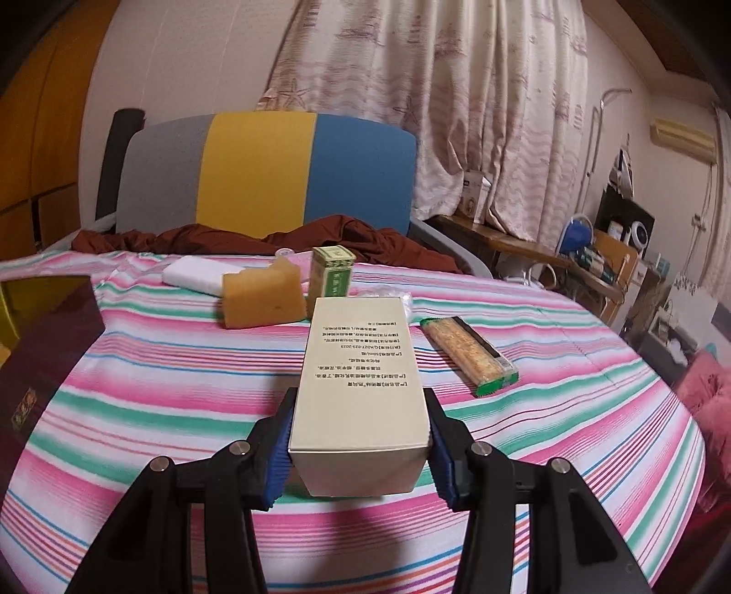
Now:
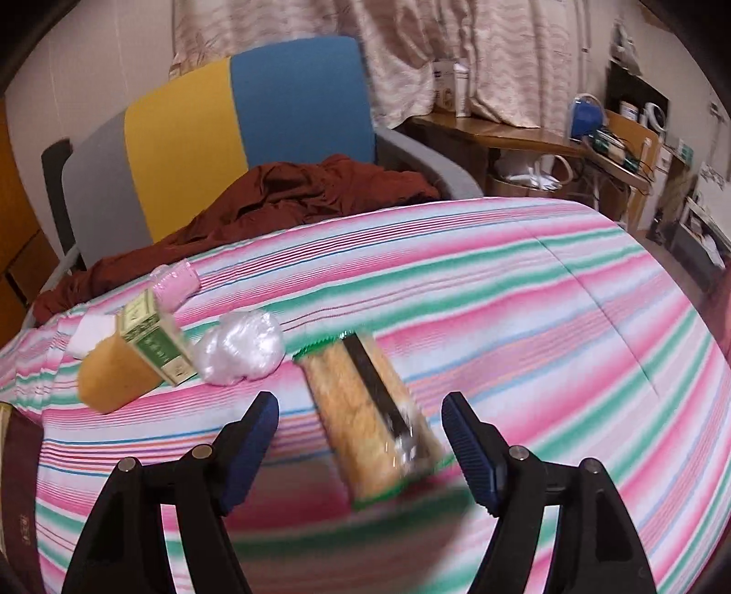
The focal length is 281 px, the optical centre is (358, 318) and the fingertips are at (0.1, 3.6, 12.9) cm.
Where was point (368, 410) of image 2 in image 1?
[476, 345]
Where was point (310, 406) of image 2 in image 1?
[431, 348]
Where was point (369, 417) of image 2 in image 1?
[478, 348]
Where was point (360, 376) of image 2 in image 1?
[467, 332]
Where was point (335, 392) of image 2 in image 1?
[454, 337]
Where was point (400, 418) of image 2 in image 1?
[493, 350]
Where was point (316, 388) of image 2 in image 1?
[440, 336]
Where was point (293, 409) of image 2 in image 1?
[422, 347]
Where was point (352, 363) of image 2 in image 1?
[461, 327]
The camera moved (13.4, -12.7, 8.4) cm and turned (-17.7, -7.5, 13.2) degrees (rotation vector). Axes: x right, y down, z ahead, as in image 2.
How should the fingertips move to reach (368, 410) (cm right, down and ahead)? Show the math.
In image 1: (476, 345)
Lens distortion: small
Corrected for the turn = (476, 345) rotated by (17.7, 7.5, -13.2) degrees = (520, 221)
Disparity in y = 221 - 410 = -189 px
Pixels from centre = 221 - 318 = -97 px
Depth = (focal length * move down - pixels from centre * move ahead) / disparity = (281 * (-12.7) - (-97) * 8.4) / (-189) = (-3568.7 - (-814.8)) / (-189) = -2753.9 / (-189) = 14.6 cm
Right of the camera = (x - centre x) * depth / focal length = (368 - 358) * 14.6 / 281 = 0.5 cm
Down from the camera = (y - centre y) * depth / focal length = (410 - 318) * 14.6 / 281 = 4.8 cm
From the fingertips = (right, down, depth) - fingertips = (0.5, 4.8, 14.6) - (0.1, 3.6, 12.9) = (0.4, 1.2, 1.7) cm
If I closed now, would that point be between the fingertips? maybe
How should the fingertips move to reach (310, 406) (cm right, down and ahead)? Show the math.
In image 1: (431, 348)
Lens distortion: small
Corrected for the turn = (431, 348) rotated by (17.7, 7.5, -13.2) degrees = (469, 237)
Disparity in y = 237 - 406 = -169 px
Pixels from centre = 237 - 318 = -81 px
Depth = (focal length * move down - pixels from centre * move ahead) / disparity = (281 * (-12.7) - (-81) * 8.4) / (-169) = (-3568.7 - (-680.4)) / (-169) = -2888.3 / (-169) = 17.1 cm
Right of the camera ≈ -3.0 cm
Down from the camera ≈ 5.6 cm
From the fingertips = (right, down, depth) - fingertips = (-3.0, 5.6, 17.1) - (0.1, 3.6, 12.9) = (-3.1, 2.0, 4.2) cm
If I closed now, would that point be between the fingertips? no
